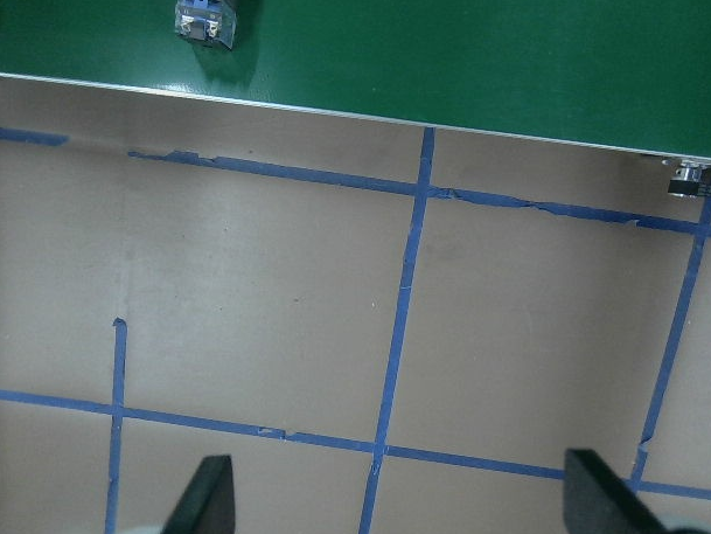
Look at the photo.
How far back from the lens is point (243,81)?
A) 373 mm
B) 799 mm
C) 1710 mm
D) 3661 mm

A)

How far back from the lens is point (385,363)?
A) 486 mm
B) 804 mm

A)

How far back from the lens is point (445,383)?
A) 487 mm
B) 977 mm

A)

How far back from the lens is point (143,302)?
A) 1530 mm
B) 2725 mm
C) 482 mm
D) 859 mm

C)

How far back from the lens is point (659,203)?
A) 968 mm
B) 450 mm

B)

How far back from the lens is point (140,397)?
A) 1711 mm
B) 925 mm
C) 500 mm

C)

